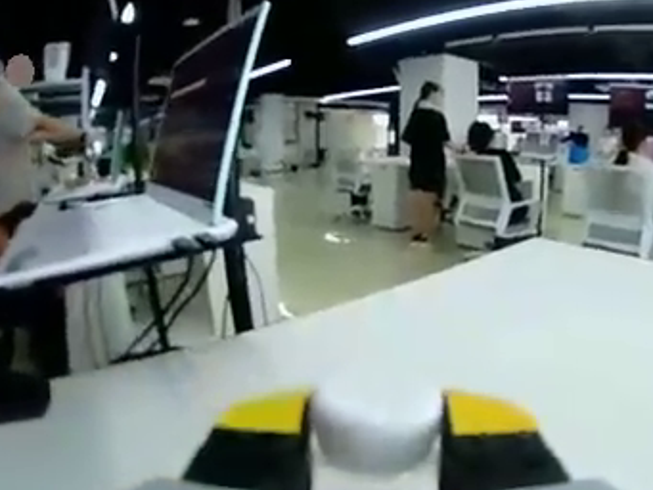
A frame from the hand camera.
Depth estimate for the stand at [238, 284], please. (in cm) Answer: It's roughly 60.4 centimeters from the lens.
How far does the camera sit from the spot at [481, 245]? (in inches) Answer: It's roughly 119.6 inches from the lens.
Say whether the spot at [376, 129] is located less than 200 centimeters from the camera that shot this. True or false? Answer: false
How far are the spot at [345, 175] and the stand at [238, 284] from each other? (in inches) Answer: About 172.4 inches.
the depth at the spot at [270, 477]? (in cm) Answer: 6.8 centimeters.
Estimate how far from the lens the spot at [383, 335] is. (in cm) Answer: Approximately 48.3 centimeters.
